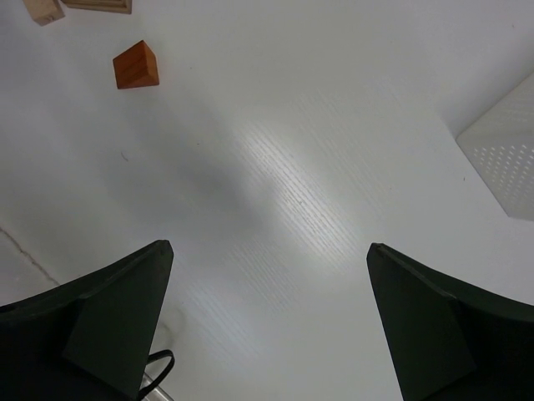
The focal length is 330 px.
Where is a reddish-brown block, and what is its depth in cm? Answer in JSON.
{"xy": [136, 67], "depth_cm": 29.5}
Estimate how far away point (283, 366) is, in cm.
37.1
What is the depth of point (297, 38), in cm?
33.1
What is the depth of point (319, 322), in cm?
36.9
